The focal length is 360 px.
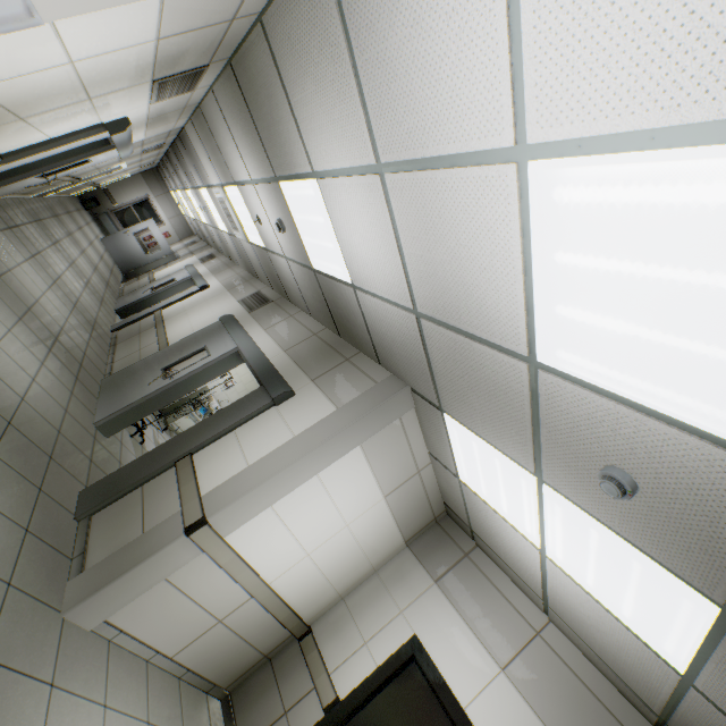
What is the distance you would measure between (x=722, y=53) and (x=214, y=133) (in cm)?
540

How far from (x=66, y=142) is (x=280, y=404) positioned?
346 cm

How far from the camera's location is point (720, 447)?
1.31m

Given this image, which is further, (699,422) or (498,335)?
(498,335)

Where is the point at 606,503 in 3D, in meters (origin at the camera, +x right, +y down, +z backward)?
(1.33, 0.77, -1.99)

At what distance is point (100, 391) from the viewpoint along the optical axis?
5.63 metres

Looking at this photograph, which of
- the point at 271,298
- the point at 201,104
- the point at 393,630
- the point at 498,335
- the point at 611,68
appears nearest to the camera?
the point at 611,68

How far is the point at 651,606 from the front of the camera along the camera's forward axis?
2123 mm

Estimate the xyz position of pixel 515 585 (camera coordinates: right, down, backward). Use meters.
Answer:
(1.68, 2.46, -4.00)

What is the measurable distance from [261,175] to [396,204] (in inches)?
102

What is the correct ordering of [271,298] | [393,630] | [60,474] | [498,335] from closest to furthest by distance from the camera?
[498,335], [60,474], [393,630], [271,298]

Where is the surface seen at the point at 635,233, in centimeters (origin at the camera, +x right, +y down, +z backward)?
(88, -42, -117)

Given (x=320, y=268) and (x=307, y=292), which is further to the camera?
(x=307, y=292)

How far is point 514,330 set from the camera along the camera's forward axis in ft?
6.21

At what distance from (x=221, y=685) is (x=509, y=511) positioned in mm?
3649

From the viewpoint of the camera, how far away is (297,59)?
7.49 feet

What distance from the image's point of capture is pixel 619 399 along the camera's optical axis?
1.58 meters

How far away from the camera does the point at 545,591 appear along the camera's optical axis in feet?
11.2

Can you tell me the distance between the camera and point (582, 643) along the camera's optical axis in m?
3.28

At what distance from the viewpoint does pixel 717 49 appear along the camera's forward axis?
0.83 m

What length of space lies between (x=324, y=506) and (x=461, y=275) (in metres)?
2.73

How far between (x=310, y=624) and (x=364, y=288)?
395 cm

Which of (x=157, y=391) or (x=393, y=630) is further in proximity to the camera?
(x=157, y=391)
